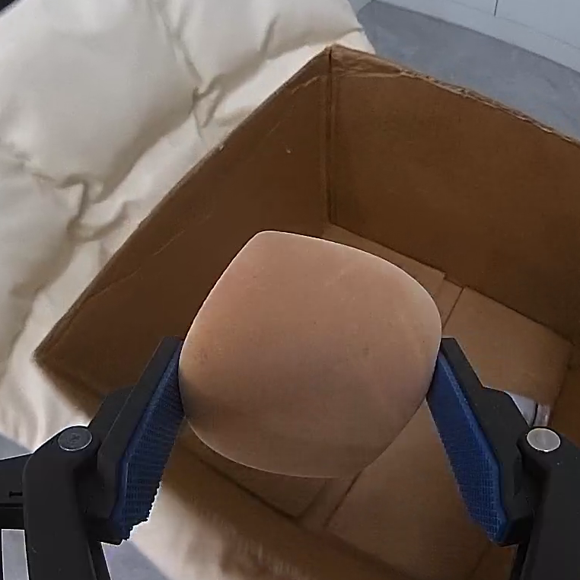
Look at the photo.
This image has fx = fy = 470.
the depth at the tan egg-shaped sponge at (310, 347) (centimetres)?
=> 10 cm
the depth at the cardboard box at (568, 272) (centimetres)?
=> 34 cm
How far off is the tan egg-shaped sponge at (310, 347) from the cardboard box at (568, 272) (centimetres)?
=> 32 cm
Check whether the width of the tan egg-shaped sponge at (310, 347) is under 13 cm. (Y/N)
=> Y
